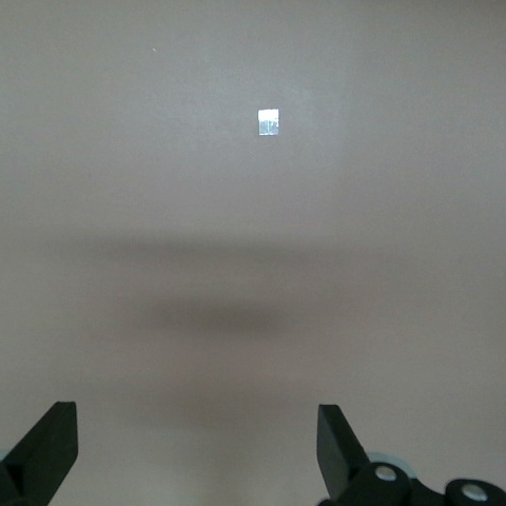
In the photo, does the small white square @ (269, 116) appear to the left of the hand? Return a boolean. false
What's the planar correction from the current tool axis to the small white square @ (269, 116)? right: 6.5 centimeters and up: 20.6 centimeters
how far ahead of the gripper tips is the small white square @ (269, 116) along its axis 36.0 centimeters
